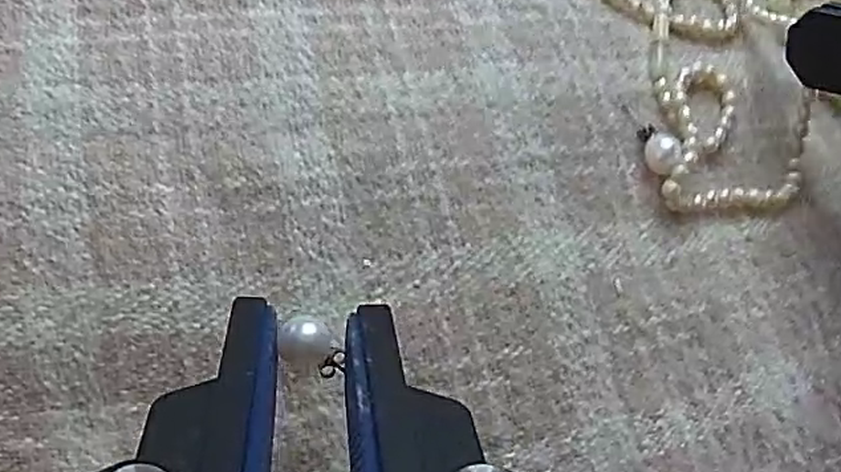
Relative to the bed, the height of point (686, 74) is 0.0 centimeters.
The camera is 13.7 centimeters above the bed.
